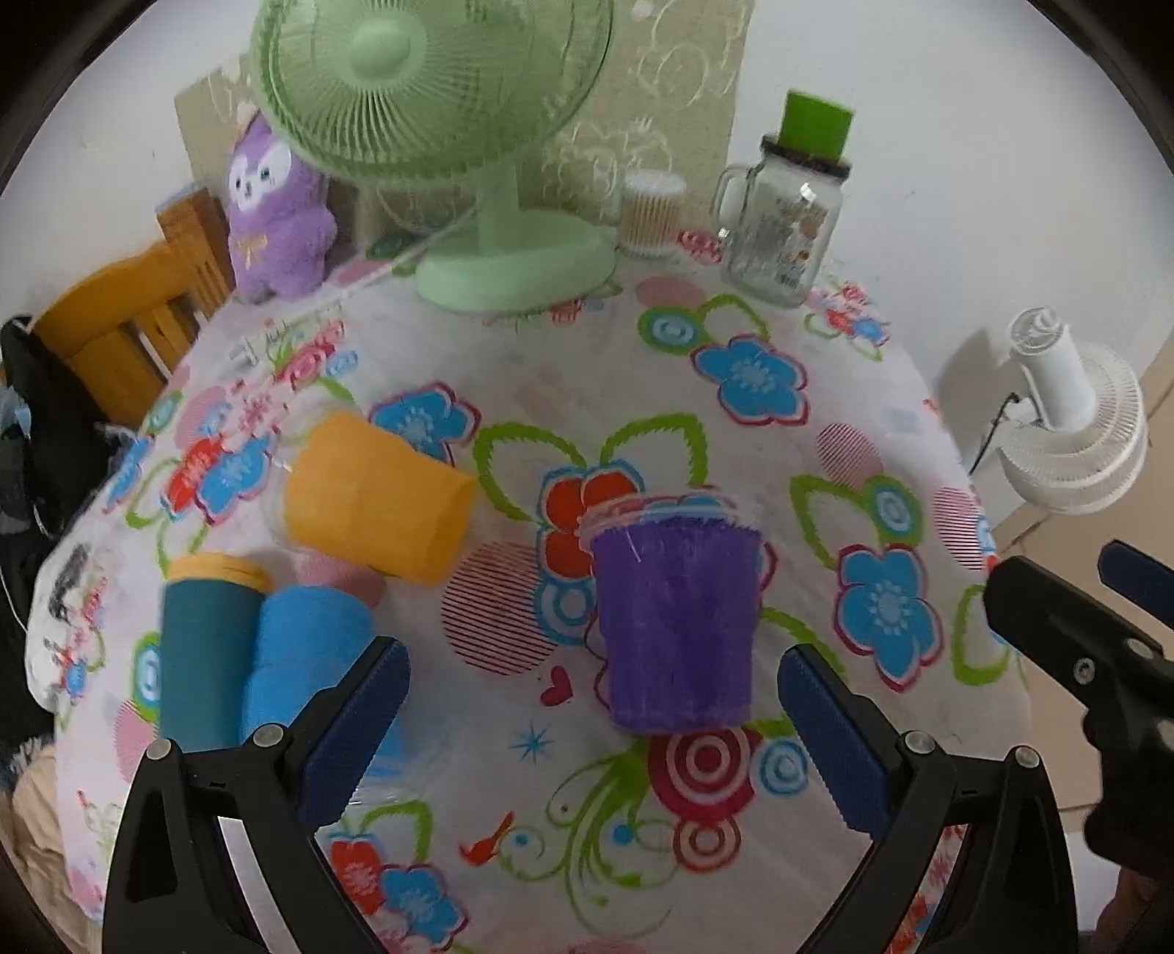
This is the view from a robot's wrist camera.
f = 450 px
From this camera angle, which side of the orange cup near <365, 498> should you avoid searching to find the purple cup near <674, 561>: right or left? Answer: left
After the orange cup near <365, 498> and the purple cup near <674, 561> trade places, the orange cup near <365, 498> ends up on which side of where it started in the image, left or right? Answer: right
